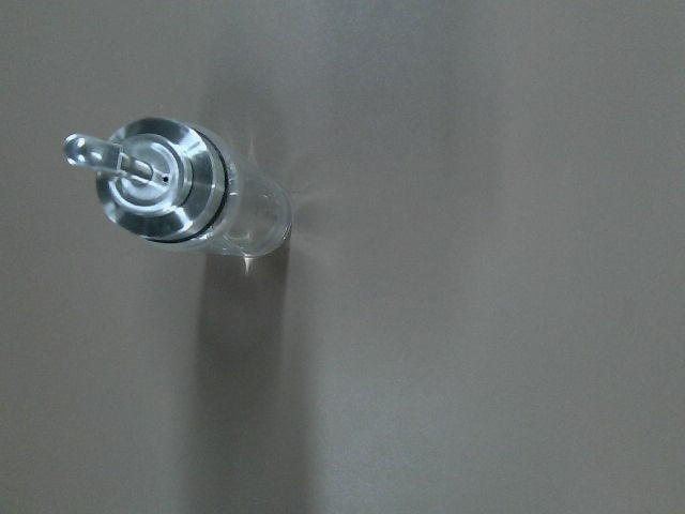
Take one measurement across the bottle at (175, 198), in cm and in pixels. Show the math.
Physical size: about 5.6 cm
Opposite edges: (171, 250), (182, 123)
Size in pixels = sqrt((182 - 171)^2 + (250 - 123)^2) = 127 px
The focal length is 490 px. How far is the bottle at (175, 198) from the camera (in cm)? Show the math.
Distance = focal length * physical size / size in pixels = 490 * 5.6 / 127 = 21.6 cm
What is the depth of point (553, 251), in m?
0.361
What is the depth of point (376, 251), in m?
0.366
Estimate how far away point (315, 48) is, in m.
0.368
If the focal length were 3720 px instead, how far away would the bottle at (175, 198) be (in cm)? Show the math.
Distance = focal length * physical size / size in pixels = 3720 * 5.6 / 127 = 164.0 cm
